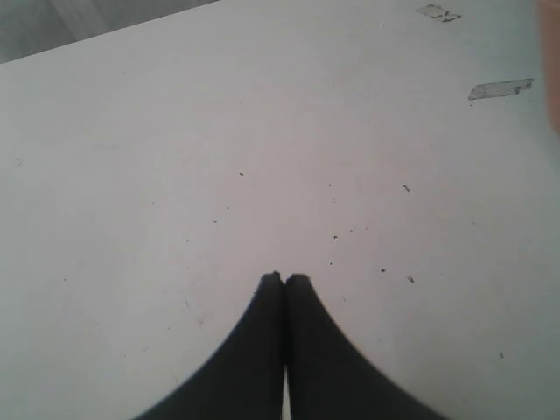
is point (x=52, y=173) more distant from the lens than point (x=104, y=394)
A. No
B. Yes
B
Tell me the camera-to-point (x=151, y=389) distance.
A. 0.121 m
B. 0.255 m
B
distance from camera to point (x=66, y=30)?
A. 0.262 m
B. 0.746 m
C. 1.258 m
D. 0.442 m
B
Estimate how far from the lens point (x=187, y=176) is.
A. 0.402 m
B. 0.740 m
A
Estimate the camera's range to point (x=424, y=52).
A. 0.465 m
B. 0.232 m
A
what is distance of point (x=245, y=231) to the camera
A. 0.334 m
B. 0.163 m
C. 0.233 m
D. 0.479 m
A
